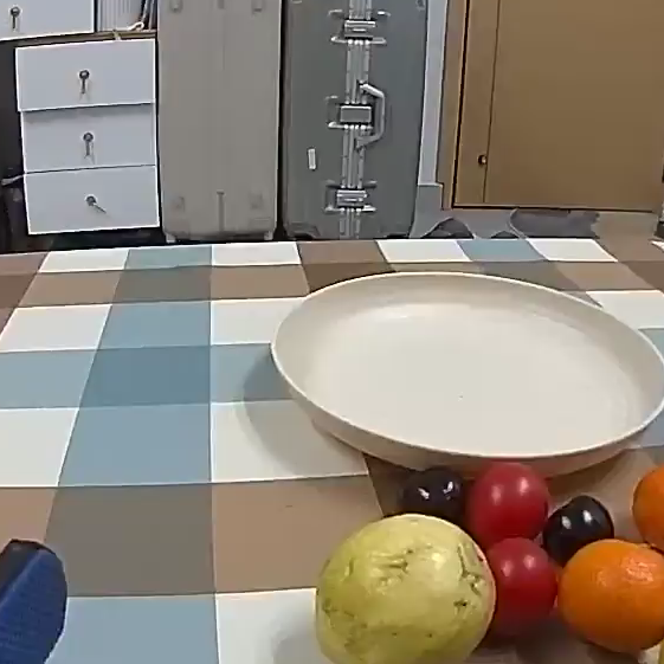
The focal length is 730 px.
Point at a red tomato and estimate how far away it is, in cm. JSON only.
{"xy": [508, 502], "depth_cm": 30.3}
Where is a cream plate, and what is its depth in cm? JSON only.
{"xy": [410, 368], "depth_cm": 45.9}
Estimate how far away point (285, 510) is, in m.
0.335
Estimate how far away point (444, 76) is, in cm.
283.4
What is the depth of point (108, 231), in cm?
212.9
